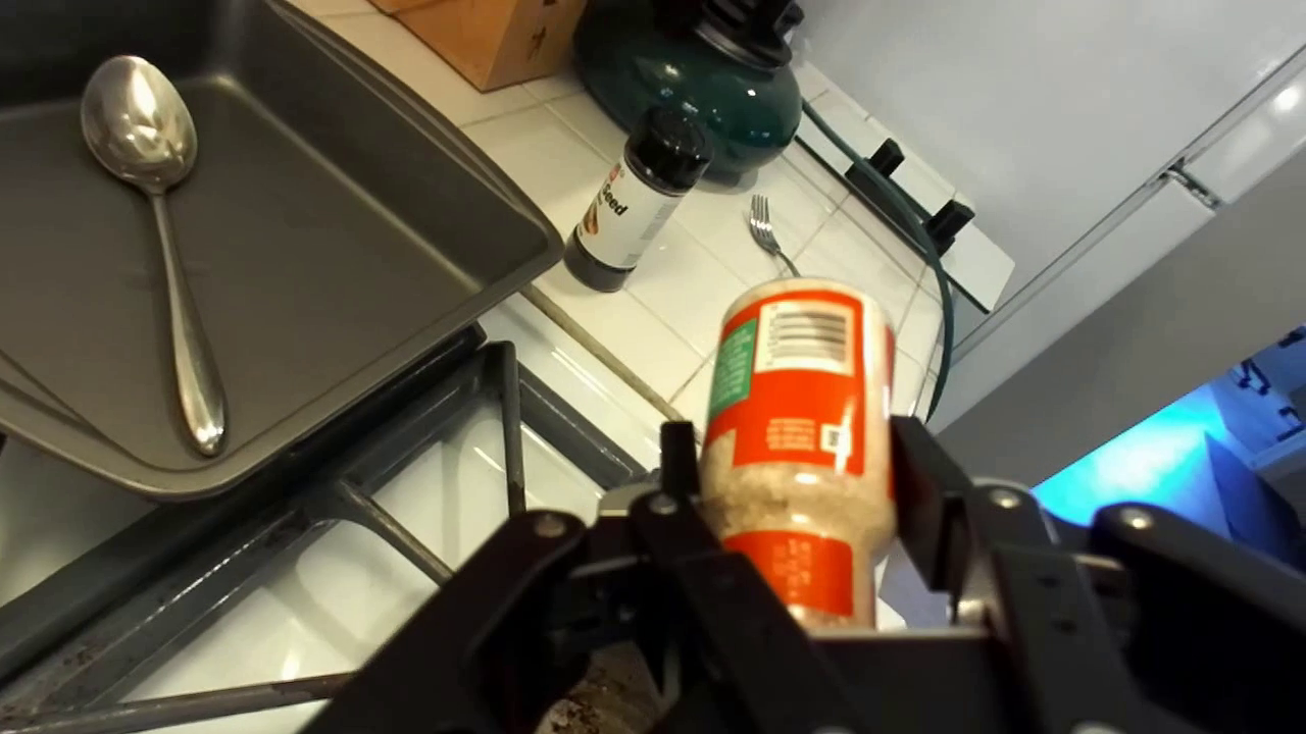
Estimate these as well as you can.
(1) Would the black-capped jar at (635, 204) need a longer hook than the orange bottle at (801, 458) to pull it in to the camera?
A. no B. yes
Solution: B
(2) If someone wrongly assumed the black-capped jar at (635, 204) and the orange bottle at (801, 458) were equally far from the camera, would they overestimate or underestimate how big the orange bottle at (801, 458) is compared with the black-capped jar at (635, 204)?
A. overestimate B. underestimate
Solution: A
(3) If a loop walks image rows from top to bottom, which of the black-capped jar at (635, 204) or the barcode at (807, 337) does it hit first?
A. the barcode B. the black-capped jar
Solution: B
